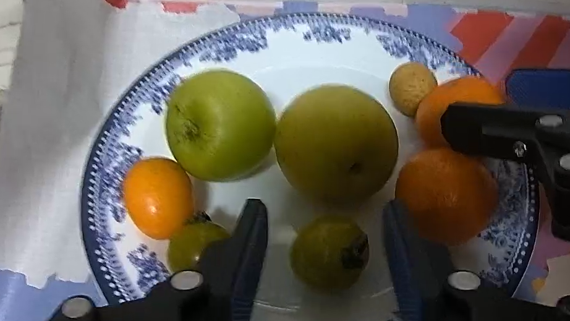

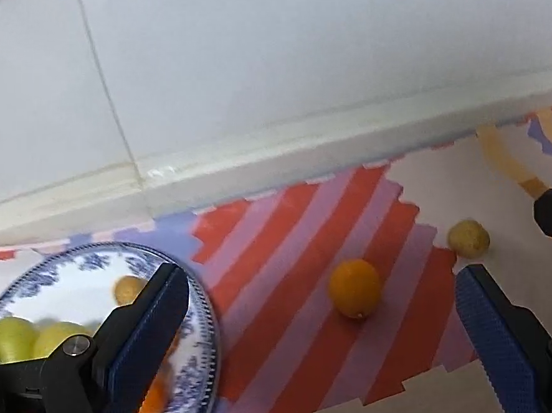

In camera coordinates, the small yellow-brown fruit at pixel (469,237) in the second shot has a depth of 247 mm.
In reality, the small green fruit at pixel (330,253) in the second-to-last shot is 27 mm wide.
